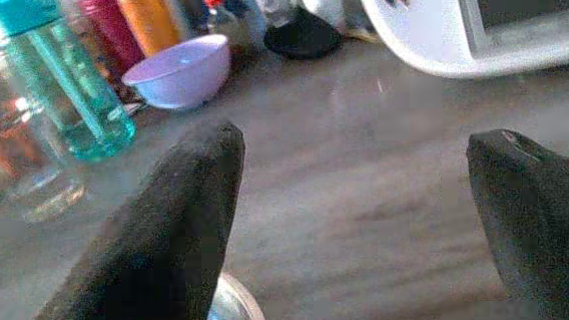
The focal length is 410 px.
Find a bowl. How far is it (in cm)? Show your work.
Location: (185, 74)
Edges: (141, 94), (230, 58)
Size in pixels = √((230 - 141)² + (94 - 58)²) = 96 px
Actual size ≈ 11.0 cm
Distance from the camera = focal length · actual size / size in pixels = 410 · 11.0 / 96 = 47.0 cm
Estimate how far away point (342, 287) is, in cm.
20.2
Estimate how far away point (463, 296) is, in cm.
17.9
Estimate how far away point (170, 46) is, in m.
0.556
